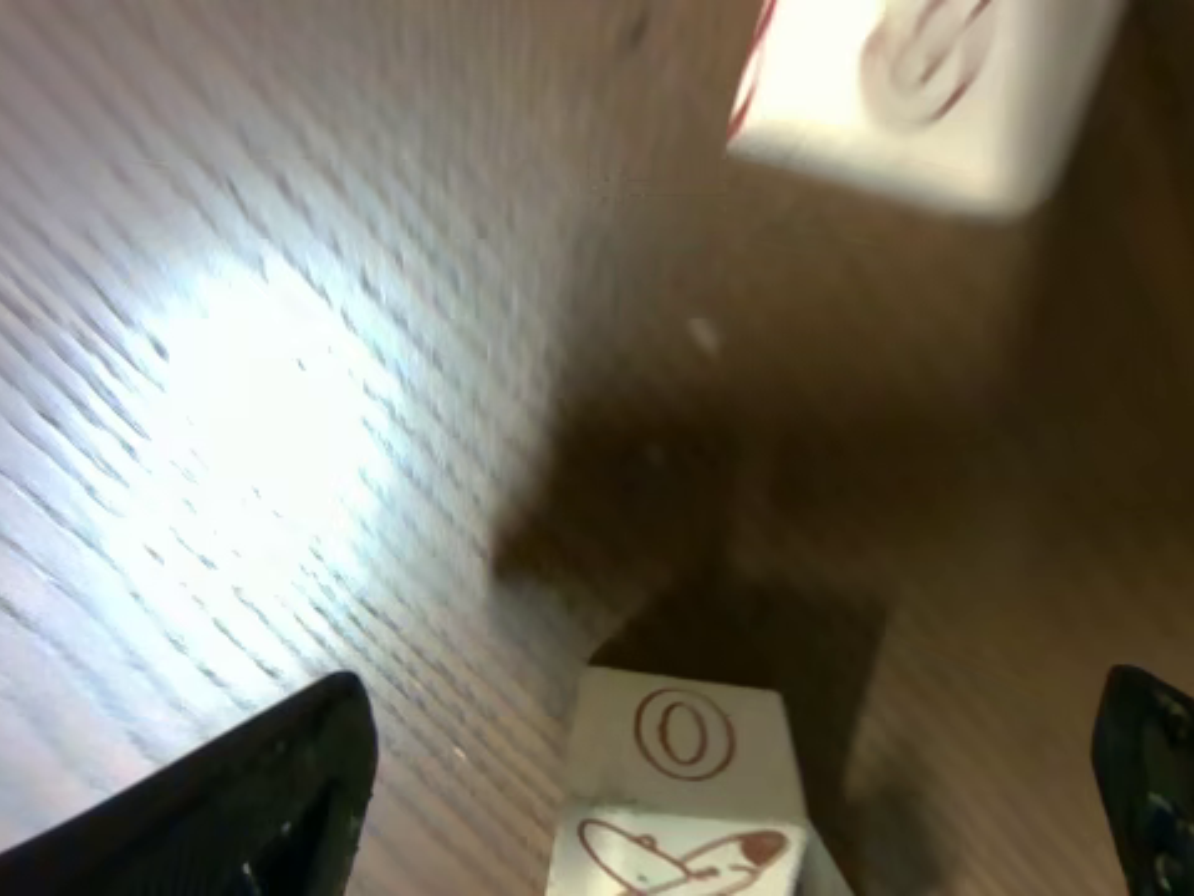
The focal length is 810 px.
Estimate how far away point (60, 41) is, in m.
0.096
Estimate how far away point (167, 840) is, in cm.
6.2
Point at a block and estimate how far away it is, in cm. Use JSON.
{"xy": [685, 825], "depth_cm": 9.7}
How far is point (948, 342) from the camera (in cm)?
11.3
